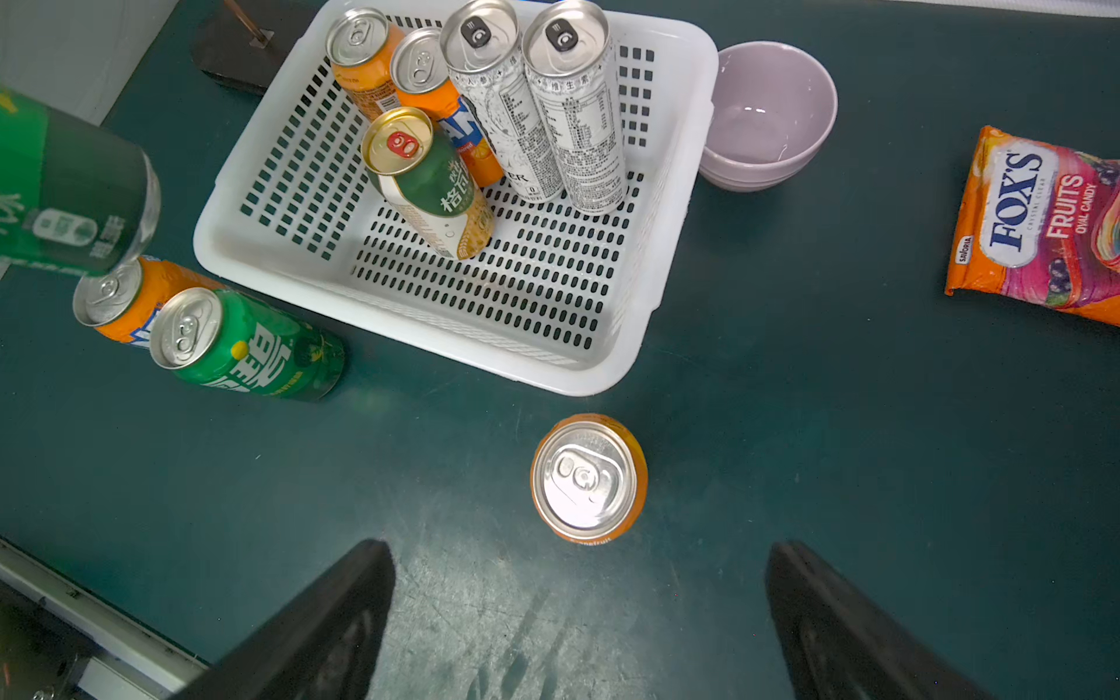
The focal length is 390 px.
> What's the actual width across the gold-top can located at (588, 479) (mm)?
61 millimetres.
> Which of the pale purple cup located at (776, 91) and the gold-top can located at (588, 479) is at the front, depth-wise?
The gold-top can.
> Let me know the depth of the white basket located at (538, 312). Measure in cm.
35.8 centimetres.
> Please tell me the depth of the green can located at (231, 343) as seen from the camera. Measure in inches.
10.6 inches.
